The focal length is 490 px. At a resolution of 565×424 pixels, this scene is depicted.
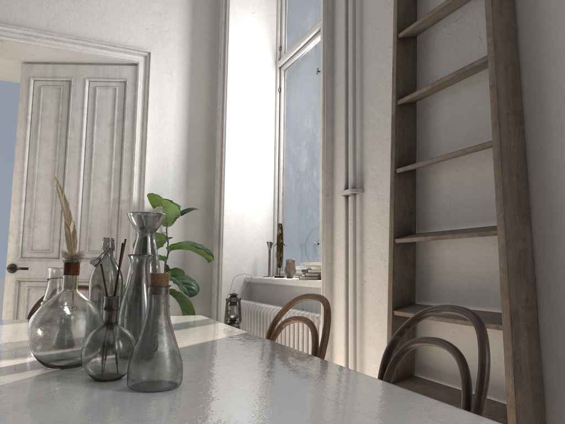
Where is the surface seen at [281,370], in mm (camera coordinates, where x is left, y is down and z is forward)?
(3, 342, 1088)

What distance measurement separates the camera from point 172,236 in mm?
4338

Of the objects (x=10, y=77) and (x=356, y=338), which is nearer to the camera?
(x=356, y=338)

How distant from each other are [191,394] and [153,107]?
152 inches

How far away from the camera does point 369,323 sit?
2071 mm

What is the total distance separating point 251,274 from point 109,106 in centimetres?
195

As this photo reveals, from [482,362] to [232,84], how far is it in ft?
12.1

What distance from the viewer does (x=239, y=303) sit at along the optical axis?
3210 mm

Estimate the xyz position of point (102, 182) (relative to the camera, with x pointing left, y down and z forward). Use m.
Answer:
(1.57, -0.29, 4.27)

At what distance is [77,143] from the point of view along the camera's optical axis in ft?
14.1

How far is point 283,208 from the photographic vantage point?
14.0 feet

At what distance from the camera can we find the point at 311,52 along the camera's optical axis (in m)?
3.93

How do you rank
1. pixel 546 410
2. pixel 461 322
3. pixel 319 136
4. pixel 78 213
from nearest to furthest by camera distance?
pixel 546 410
pixel 461 322
pixel 319 136
pixel 78 213

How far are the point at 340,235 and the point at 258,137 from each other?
7.31ft

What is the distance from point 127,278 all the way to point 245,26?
3539 millimetres

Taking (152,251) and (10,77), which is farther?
(10,77)

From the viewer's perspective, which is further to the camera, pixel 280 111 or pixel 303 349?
pixel 280 111

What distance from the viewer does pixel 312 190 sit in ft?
12.4

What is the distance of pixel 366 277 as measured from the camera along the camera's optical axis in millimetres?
2112

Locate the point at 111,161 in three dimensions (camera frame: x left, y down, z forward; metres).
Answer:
(1.50, -0.48, 4.29)

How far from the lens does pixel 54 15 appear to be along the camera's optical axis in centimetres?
412

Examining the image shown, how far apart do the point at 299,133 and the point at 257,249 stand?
3.47ft

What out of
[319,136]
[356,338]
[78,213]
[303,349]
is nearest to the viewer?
[356,338]
